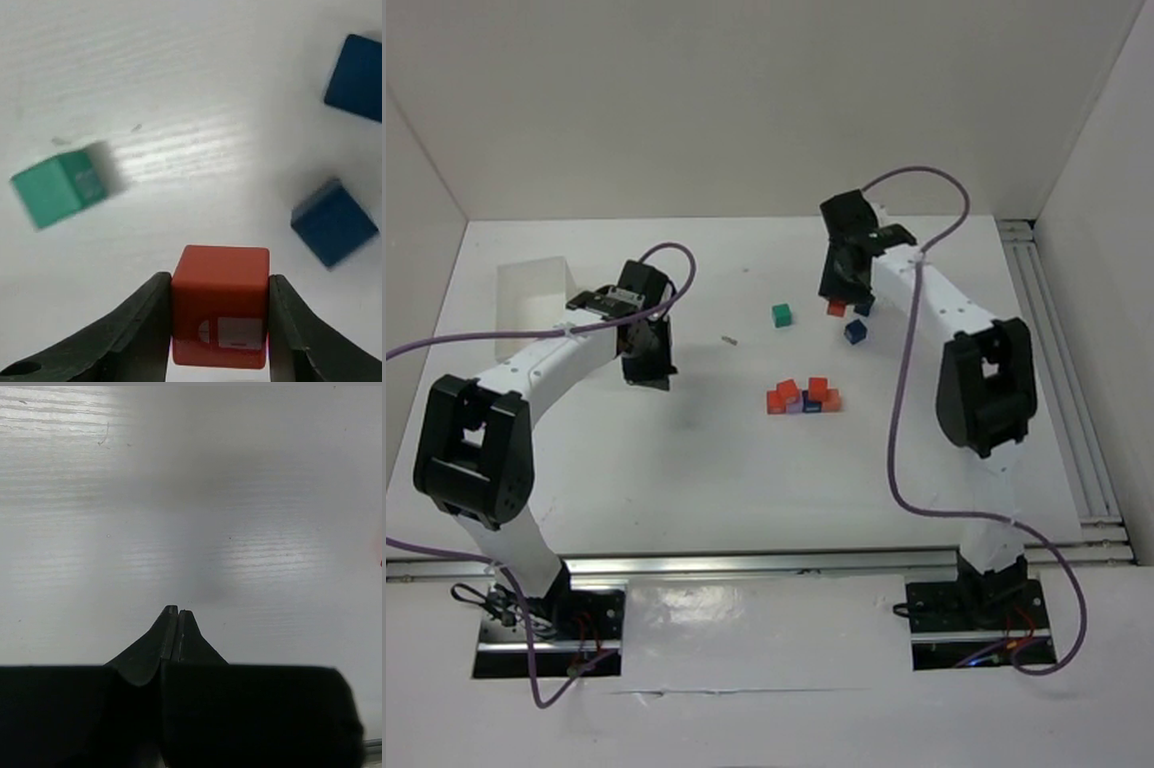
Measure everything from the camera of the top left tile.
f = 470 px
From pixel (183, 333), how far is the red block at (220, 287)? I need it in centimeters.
about 1.9cm

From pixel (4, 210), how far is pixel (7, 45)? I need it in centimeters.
about 8.8cm

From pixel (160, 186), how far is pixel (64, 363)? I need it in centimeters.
about 17.6cm

